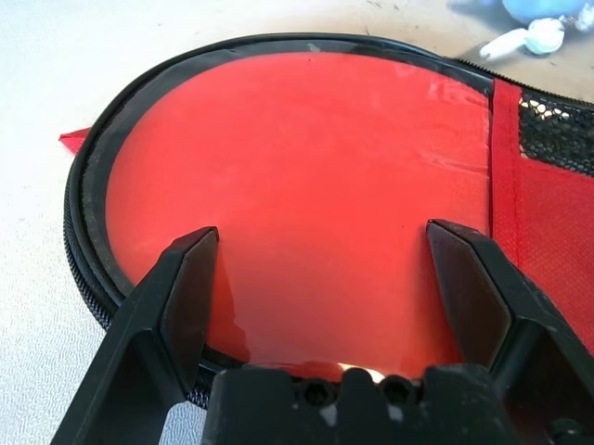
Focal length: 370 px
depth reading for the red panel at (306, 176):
15.0 centimeters
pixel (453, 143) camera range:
16.1 centimeters
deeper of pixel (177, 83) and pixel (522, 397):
pixel (177, 83)
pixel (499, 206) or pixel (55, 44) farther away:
pixel (55, 44)
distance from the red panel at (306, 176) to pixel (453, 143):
6.8 centimeters
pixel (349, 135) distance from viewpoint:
16.4 centimeters
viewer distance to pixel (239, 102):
17.3 centimeters
